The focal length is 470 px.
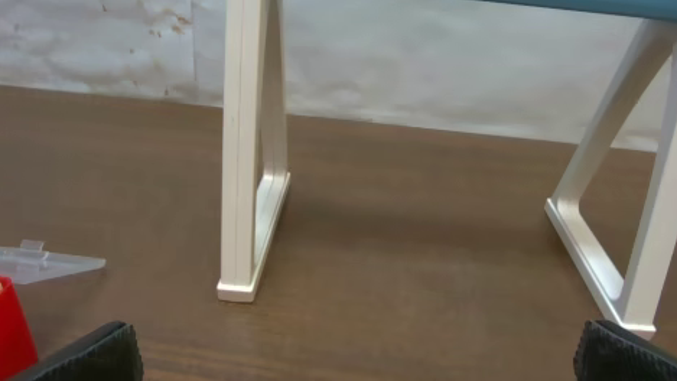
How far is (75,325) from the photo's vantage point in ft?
1.040

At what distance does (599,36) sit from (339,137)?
342 mm

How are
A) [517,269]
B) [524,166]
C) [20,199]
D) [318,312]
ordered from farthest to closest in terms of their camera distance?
[524,166] → [20,199] → [517,269] → [318,312]

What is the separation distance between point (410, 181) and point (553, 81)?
0.819 ft

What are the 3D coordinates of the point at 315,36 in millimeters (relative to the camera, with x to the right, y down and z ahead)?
(-28, -191, 585)

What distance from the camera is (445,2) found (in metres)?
0.554

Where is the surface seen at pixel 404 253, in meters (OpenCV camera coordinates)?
(0.057, 0.053, 0.403)

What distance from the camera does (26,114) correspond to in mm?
574

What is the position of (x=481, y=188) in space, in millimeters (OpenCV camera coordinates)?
(155, -3, 504)

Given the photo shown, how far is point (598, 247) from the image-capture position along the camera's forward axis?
400 mm

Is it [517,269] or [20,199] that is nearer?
[517,269]

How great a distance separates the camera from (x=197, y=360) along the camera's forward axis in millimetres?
301

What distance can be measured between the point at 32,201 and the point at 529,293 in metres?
0.432

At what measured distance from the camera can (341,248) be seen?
0.403 m

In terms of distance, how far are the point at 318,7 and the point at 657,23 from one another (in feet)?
1.239

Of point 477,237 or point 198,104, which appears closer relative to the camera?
point 477,237

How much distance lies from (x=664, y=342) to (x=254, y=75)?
13.48 inches

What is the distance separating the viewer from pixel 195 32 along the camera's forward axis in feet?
1.933

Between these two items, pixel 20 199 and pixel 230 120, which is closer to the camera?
pixel 230 120

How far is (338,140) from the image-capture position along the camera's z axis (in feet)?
1.896

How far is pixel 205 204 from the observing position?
1.446ft

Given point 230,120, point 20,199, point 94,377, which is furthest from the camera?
point 20,199

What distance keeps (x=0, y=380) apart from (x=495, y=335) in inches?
11.83
